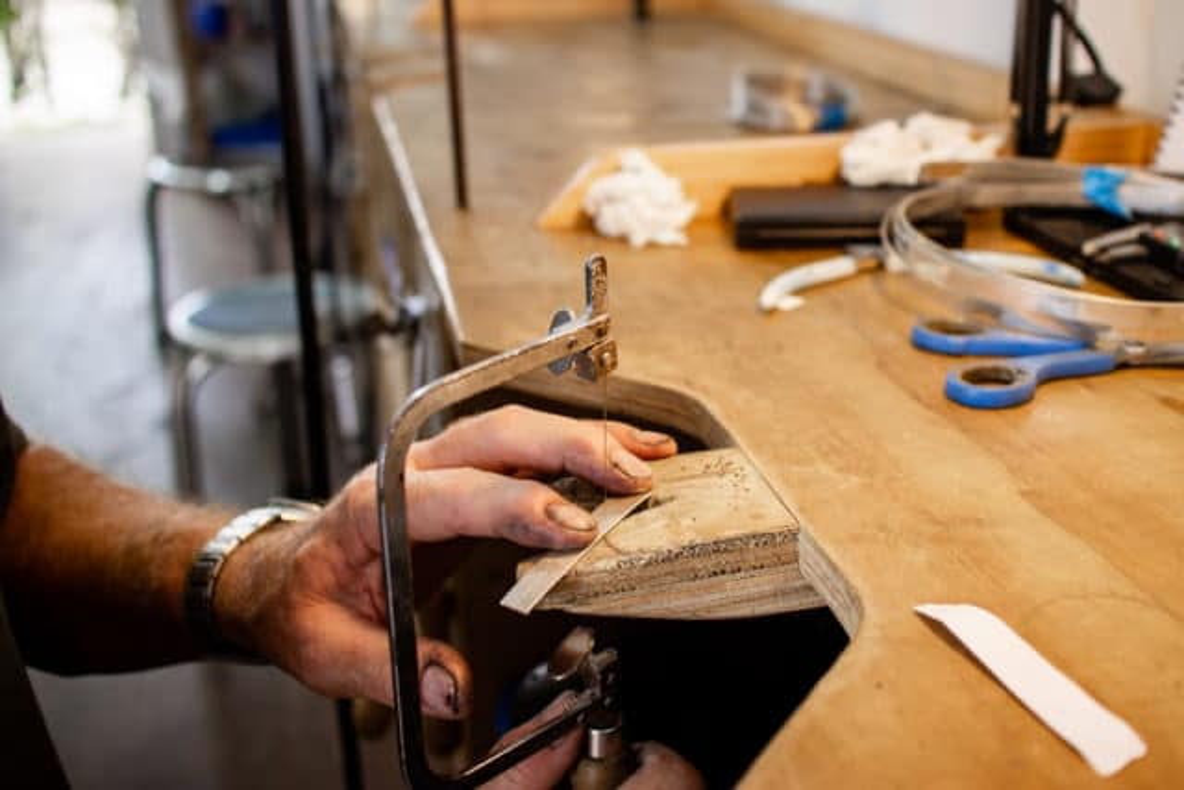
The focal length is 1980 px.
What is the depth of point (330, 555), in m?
1.00
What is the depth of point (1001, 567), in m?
0.84
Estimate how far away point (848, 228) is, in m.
1.20
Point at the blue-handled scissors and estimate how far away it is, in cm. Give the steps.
Position in the image: (1027, 361)
Opposite edges: (914, 345), (1183, 359)
Span in the image = sqrt((1183 - 914)^2 + (359 - 345)^2) = 269 px
Real span ≈ 13.6 cm
Depth = focal length * real span / span in the image = 1980 * 13.6 / 269 = 100.1 cm
